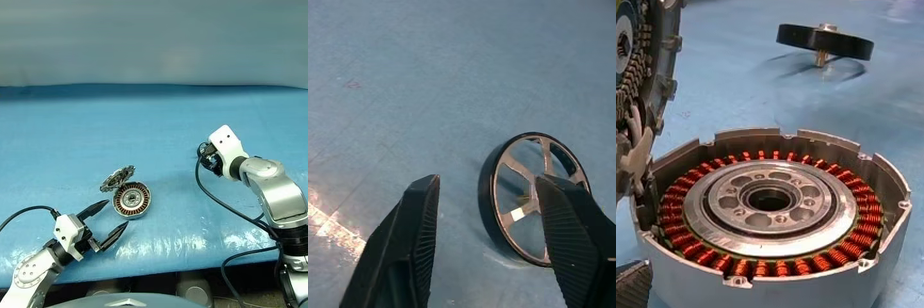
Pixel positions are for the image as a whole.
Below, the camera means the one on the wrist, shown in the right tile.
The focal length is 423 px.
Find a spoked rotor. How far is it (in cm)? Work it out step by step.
Location: (826, 42)
Edge pixels: (782, 44), (872, 47)
Apparent size = √((872 − 782)² + (47 − 44)²) = 90 px
True size ≈ 7.1 cm
Depth = focal length × true size ÷ apparent size = 423 × 7.1 ÷ 90 = 33.4 cm
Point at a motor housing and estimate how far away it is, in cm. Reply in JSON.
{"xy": [772, 237], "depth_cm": 12.8}
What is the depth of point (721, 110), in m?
0.271
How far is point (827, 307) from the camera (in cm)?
11.2
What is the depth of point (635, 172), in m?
0.130
